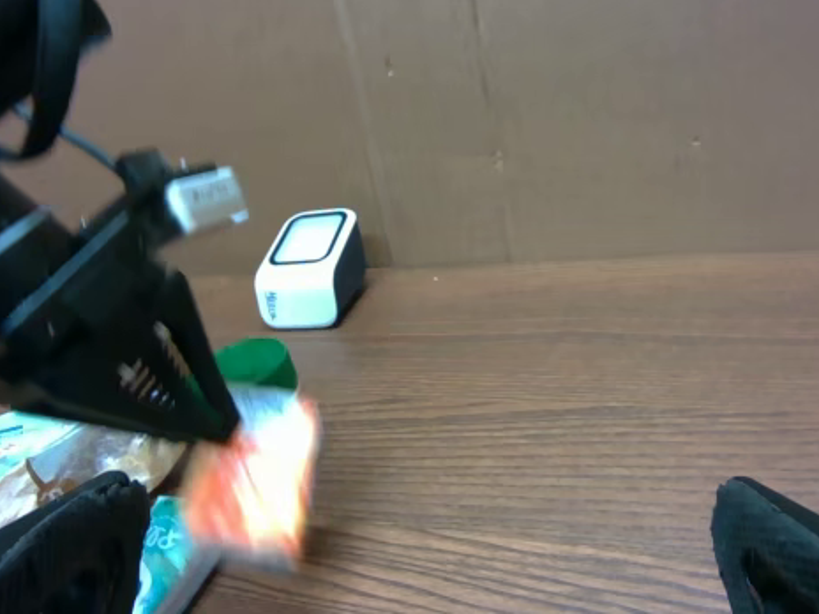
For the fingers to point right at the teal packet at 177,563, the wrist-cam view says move down.
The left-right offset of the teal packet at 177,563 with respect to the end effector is 5.6 inches to the left.
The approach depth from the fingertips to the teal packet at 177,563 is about 5.7 inches.
